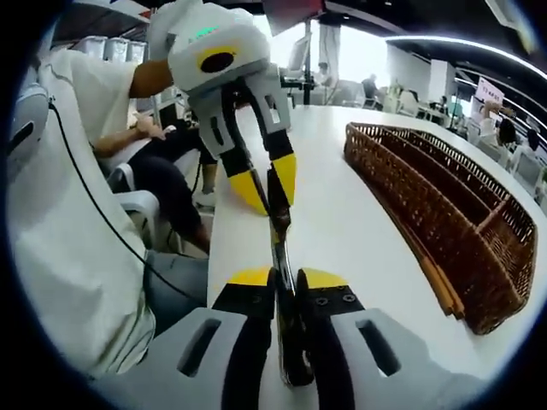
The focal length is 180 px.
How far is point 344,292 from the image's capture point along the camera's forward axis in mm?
72

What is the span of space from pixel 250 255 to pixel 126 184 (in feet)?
2.42

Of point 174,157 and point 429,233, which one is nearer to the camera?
point 429,233

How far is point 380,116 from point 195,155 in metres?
0.94

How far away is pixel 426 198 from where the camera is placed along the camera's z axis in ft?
0.42

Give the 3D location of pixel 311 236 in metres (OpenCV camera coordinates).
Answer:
(0.025, 0.039, 0.150)

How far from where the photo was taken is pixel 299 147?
0.31m

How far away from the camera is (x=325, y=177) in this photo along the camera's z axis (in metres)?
0.23

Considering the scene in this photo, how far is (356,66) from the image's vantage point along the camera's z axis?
123.82 inches

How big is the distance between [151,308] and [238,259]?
28.5 cm

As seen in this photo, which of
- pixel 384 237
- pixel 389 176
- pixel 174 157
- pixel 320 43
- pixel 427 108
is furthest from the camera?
pixel 320 43

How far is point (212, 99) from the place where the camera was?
136 millimetres

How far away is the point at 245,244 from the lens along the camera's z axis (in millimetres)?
142

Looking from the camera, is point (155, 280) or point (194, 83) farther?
point (155, 280)

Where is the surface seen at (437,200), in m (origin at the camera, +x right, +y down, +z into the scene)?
(0.136, 0.008, 0.117)

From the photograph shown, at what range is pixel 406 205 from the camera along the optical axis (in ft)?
0.52

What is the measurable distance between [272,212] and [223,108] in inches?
4.14
